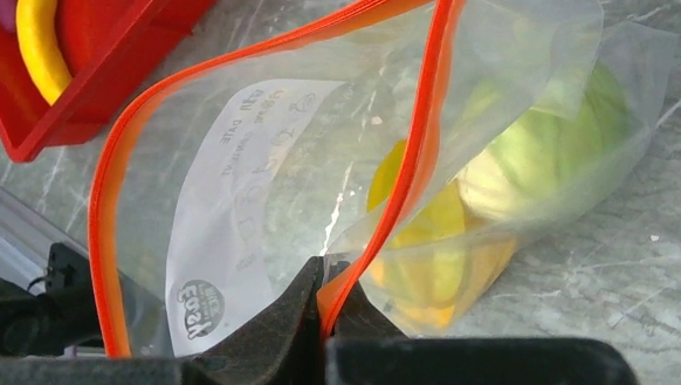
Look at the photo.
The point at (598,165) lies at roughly 299 millimeters from the camera.
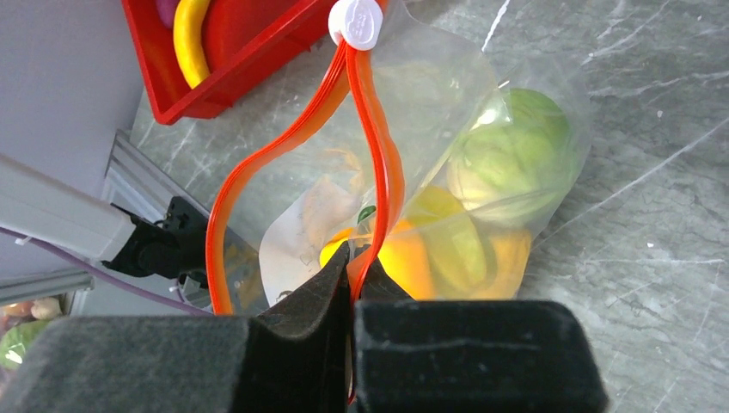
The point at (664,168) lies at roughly 300 millimeters from the camera.
